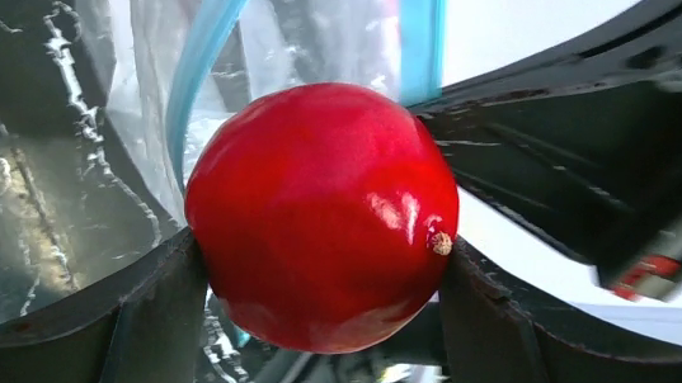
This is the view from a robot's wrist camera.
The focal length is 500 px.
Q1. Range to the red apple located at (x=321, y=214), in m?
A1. 0.112 metres

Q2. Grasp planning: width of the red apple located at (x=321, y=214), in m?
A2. 0.067 metres

